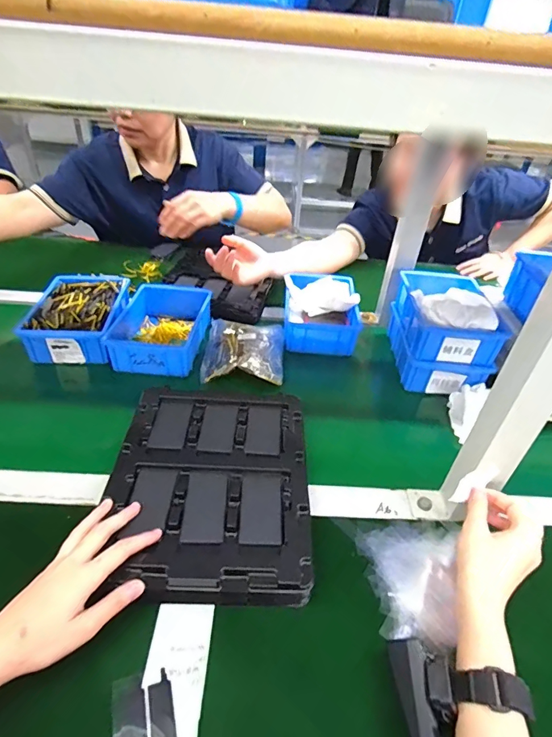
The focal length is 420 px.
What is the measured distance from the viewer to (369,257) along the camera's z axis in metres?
1.219

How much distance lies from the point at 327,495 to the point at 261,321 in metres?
0.463

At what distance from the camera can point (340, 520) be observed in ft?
1.575

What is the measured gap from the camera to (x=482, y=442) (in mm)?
427

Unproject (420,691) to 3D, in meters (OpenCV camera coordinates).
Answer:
(0.112, 0.249, 0.310)

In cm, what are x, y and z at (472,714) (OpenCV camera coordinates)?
(14.5, 25.5, 29.6)

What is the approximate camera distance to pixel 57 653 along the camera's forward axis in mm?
323

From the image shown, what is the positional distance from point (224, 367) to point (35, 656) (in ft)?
1.422

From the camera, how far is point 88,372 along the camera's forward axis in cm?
69.2

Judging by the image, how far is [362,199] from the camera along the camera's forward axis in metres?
1.158

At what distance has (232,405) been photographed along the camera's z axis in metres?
0.588

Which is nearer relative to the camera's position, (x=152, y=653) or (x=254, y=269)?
(x=152, y=653)

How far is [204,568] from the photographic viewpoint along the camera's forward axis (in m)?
0.392

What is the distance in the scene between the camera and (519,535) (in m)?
0.374

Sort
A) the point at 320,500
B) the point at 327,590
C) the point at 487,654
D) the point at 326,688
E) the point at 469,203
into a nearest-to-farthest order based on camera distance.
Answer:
the point at 487,654, the point at 326,688, the point at 327,590, the point at 320,500, the point at 469,203

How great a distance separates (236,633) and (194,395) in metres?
0.313

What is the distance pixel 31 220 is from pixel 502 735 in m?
1.076

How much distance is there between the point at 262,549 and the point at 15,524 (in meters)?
0.402

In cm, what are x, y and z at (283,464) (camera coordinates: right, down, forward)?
(1.0, 11.6, 49.5)

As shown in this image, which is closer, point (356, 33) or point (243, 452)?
point (356, 33)

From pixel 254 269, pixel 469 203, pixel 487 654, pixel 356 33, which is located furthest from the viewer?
pixel 469 203

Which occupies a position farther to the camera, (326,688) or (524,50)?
(326,688)

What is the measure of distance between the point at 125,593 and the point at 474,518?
1.082 ft
